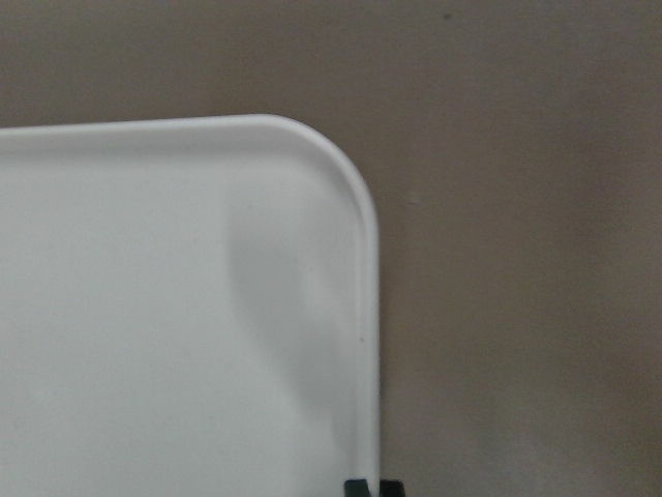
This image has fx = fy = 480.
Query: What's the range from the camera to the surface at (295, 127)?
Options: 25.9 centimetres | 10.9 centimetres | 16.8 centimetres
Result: 16.8 centimetres
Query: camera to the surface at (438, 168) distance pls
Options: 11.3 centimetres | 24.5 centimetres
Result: 24.5 centimetres
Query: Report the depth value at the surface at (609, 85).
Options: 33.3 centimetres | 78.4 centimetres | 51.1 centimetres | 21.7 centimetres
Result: 21.7 centimetres
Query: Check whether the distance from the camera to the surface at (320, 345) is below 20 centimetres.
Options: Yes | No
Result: Yes
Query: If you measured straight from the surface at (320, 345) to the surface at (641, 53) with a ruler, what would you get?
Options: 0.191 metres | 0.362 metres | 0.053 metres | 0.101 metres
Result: 0.191 metres
